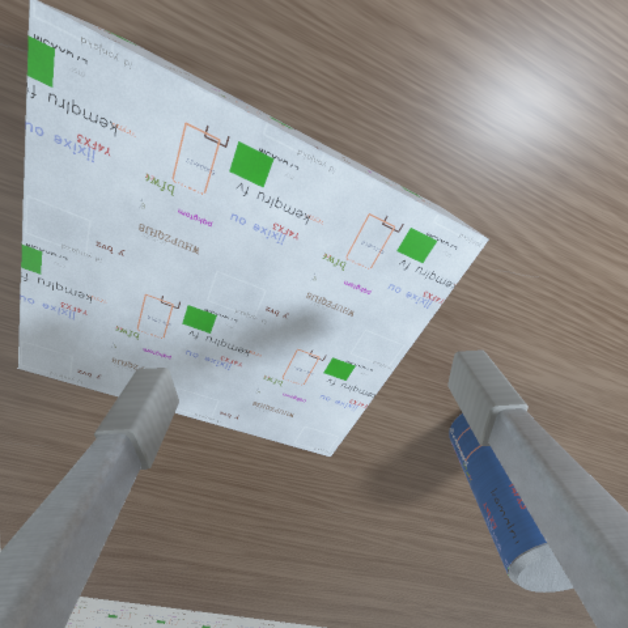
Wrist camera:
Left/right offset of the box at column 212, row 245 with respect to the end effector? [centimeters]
4.5 cm left
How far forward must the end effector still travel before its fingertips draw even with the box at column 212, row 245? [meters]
~0.064 m
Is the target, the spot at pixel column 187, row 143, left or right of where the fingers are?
left
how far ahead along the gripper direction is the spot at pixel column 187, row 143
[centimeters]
~6.4 cm
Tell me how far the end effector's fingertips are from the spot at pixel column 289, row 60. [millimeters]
~168 mm
